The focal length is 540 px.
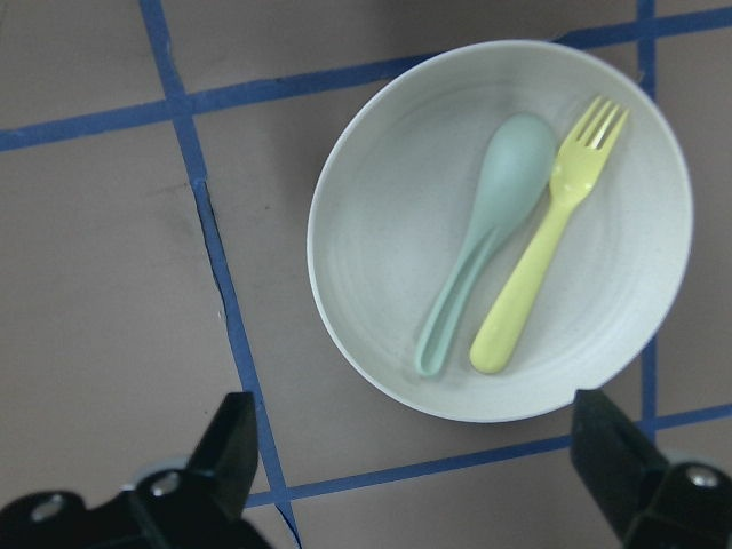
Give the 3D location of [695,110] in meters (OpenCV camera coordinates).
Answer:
(0.172, -0.087, 0.287)

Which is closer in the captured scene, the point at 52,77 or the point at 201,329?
the point at 52,77

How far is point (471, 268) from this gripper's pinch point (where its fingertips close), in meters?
0.152

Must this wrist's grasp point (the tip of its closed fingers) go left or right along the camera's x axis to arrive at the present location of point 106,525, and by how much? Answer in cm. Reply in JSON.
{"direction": "left", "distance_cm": 6.0}

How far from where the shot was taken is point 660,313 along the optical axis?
11.41 inches

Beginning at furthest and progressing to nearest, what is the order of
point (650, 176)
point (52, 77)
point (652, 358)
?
point (652, 358) > point (650, 176) > point (52, 77)

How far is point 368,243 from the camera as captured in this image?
292 mm

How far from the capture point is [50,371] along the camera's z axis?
0.299 metres

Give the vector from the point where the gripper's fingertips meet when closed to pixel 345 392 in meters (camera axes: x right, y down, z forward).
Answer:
(-0.029, 0.033, 0.161)

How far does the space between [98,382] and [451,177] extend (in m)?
0.229

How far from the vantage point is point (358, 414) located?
326mm

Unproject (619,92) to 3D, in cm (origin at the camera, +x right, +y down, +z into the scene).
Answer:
(11.8, -8.7, 25.8)

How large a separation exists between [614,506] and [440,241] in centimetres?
19.2

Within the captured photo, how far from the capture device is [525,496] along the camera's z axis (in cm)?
35.5

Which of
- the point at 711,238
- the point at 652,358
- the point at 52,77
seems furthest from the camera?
the point at 652,358

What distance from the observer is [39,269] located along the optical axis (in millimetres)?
281

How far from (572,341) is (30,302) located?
0.302m

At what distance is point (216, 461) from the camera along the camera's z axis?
109mm

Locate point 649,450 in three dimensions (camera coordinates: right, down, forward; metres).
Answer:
(0.057, 0.037, 0.110)

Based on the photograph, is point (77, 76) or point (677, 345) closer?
point (77, 76)

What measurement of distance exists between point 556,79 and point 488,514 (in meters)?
0.274

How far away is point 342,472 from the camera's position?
0.338 metres

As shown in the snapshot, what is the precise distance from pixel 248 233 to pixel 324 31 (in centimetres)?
10.8

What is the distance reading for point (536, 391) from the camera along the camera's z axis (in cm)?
30.5

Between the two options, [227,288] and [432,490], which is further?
[432,490]

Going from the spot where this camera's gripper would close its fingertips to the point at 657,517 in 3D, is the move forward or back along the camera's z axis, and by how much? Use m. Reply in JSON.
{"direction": "back", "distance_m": 0.077}

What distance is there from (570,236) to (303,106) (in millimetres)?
162
